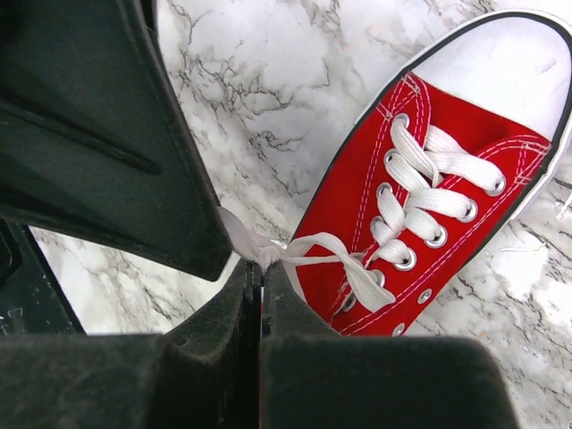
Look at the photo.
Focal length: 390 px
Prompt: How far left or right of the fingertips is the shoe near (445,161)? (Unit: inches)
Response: 3.0 in to the right.

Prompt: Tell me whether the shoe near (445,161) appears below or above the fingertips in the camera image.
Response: Above.

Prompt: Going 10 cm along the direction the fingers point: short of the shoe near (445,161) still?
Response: No.

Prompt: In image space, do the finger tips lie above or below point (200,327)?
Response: Above.

